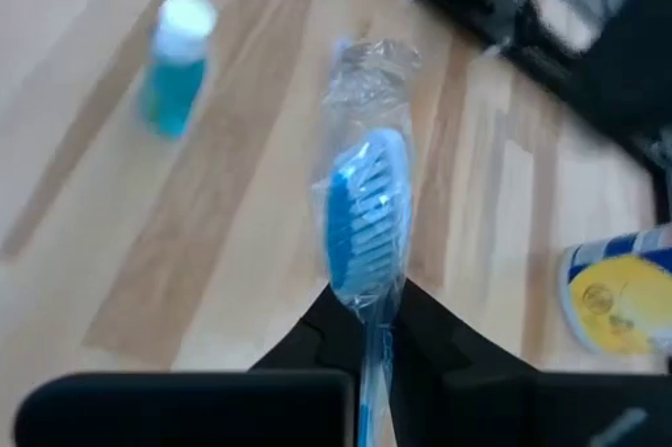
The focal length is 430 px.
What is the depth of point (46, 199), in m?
0.220
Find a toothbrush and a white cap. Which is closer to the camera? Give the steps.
Toothbrush: at (368, 203), depth ≈ 7.3 cm
White cap: at (187, 9), depth ≈ 18.9 cm
Compare the depths: 7.3 < 18.9
Closer to the camera: toothbrush
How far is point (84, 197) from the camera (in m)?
0.229
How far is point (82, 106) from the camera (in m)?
0.241
